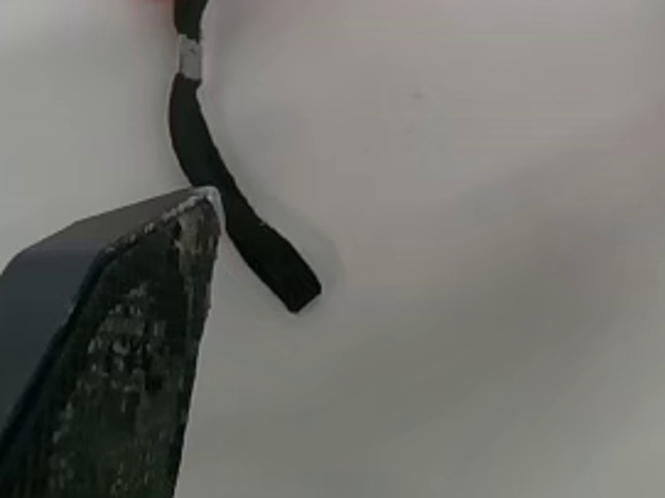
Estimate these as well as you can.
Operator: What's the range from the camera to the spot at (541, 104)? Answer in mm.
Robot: 182 millimeters from the camera.
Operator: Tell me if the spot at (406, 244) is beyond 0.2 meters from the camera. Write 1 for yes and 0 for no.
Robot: 0
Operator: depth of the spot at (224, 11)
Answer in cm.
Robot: 19.9 centimeters.
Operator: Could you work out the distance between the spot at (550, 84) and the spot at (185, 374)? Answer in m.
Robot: 0.112 meters or so.
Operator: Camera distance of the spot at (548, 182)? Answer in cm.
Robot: 17.4 centimeters or so.
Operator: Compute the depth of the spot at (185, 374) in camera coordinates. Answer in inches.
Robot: About 3.8 inches.
